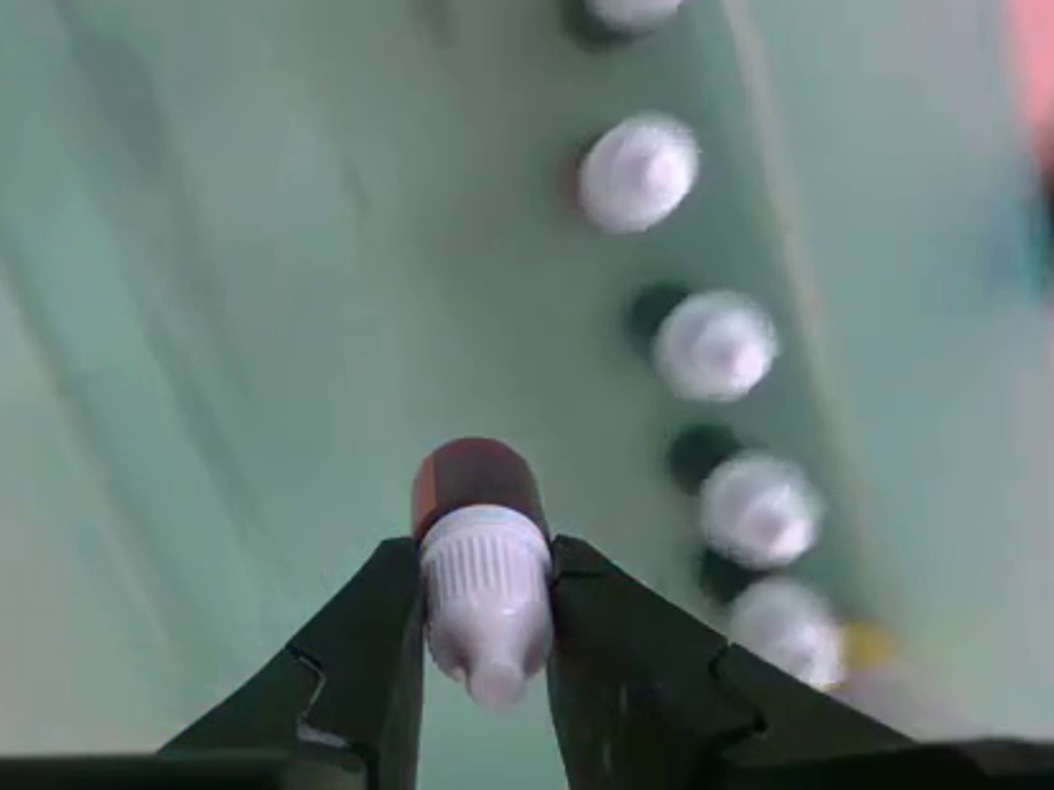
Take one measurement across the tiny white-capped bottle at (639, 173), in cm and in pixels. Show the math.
Physical size ≈ 1.8 cm
Endpoints: (602, 136), (674, 208)
Size in the image = √((674 − 602)² + (208 − 136)²) = 102 px
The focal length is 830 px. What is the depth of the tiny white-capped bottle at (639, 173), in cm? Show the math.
Depth = focal length × physical size ÷ size in the image = 830 × 1.8 ÷ 102 = 14.6 cm
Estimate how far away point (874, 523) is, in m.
0.197
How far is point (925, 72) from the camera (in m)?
0.170
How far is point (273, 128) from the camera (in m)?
0.175
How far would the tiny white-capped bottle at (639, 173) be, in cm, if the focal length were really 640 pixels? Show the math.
Depth = focal length × physical size ÷ size in the image = 640 × 1.8 ÷ 102 = 11.3 cm
